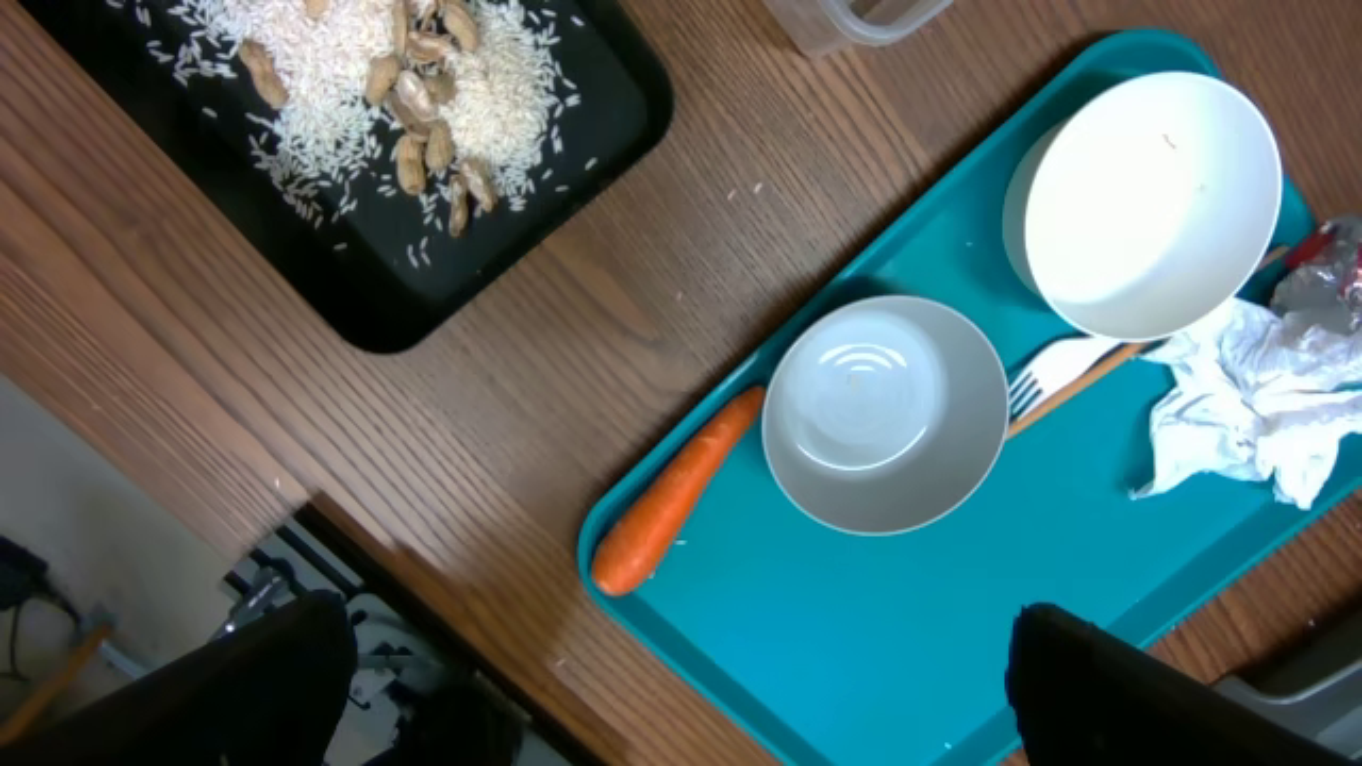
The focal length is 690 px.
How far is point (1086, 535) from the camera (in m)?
0.41
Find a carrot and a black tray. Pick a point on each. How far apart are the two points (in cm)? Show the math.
Carrot: pixel (630, 552), depth ≈ 36.0 cm
Black tray: pixel (386, 301), depth ≈ 34.3 cm
Offset in the image plane ≈ 17.6 cm
Depth offset = 36.0 − 34.3 = 1.7 cm
Straight-line distance = √(offset in the image plane² + depth offset²) = √(17.6² + 1.7²) = 17.7 cm
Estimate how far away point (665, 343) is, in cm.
36.0
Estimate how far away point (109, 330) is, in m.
0.34
